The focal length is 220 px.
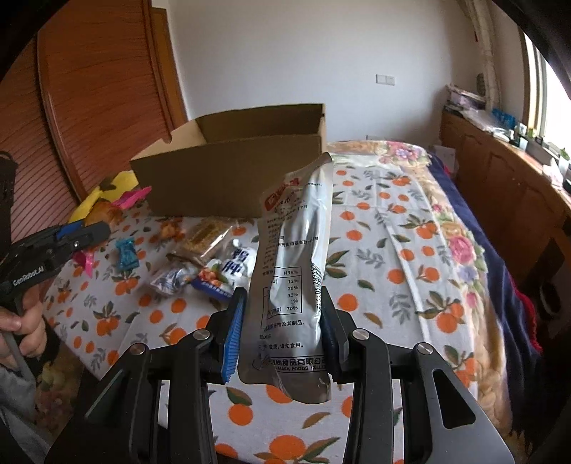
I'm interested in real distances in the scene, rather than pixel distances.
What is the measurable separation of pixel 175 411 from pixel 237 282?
0.187m

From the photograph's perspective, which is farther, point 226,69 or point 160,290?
point 226,69

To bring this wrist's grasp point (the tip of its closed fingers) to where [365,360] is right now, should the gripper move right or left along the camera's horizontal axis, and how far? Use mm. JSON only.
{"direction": "right", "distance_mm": 27}

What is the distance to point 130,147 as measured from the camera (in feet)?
2.650

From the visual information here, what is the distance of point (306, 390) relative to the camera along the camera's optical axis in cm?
7.4

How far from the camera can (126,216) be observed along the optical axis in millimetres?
389

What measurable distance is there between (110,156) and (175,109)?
1.348m

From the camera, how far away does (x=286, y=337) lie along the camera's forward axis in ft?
0.265

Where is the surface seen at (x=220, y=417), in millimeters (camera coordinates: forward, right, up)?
(132, -50, -150)

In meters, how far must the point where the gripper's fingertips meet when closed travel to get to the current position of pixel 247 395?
0.102

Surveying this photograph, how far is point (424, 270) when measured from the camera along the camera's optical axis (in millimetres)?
214

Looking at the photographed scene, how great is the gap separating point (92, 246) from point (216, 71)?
2164mm

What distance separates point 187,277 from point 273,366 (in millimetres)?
185

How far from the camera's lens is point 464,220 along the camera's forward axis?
599mm

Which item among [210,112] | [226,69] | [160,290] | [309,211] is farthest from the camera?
[210,112]

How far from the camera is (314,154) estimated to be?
233mm

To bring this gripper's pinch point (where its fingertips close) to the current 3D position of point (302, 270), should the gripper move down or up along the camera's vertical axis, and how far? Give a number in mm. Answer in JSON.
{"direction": "up", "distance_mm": 21}

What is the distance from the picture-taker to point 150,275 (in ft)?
0.845

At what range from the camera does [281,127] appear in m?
0.426

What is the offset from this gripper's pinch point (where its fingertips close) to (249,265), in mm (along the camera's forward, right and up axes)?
(108, -33, 5)

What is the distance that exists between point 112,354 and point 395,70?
2.249m

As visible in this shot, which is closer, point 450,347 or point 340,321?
point 340,321

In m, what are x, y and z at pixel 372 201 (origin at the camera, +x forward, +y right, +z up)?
(0.320, 0.146, 0.056)

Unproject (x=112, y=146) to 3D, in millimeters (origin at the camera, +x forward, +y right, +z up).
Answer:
(704, -738, 397)

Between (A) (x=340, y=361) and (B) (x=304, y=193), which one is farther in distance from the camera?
(B) (x=304, y=193)

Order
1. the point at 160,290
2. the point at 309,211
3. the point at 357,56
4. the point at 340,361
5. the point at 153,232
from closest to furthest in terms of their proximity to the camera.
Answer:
the point at 340,361
the point at 309,211
the point at 160,290
the point at 153,232
the point at 357,56

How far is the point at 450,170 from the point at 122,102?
2.243 meters
